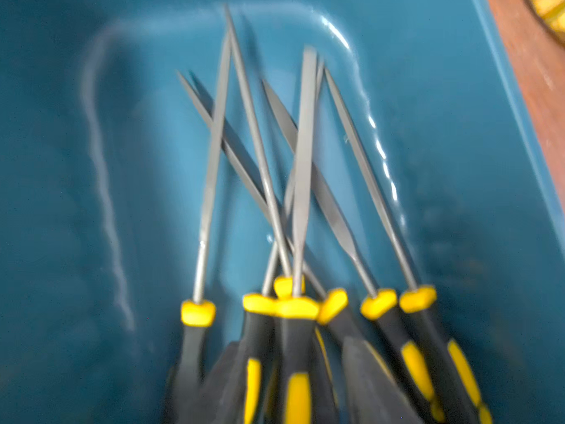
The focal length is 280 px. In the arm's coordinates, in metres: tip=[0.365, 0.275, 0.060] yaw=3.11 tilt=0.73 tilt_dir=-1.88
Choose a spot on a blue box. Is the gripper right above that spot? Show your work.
Blue box: at (42, 134)
Spot straight below the gripper: (273, 337)
Offset right in the image ~ -0.087 m
Offset up in the image ~ 0.068 m
Image right, in the arm's axes = (cos(yaw), sin(yaw)) = (cos(3.11), sin(3.11)) = (-1.000, 0.032)
Image up, in the arm's axes = (-sin(yaw), cos(yaw)) = (-0.032, -1.000)
Move = offset right * image right + offset up * image up = -0.087 * (-1.000, 0.032) + 0.068 * (-0.032, -1.000) = (0.085, -0.071) m
New position = tip + move = (0.365, 0.275) + (0.085, -0.071) = (0.450, 0.204) m
Length of the move = sqrt(0.085**2 + (-0.071)**2) = 0.111 m
Lined up (within 0.02 m)? 0.111 >= 0.02, so no
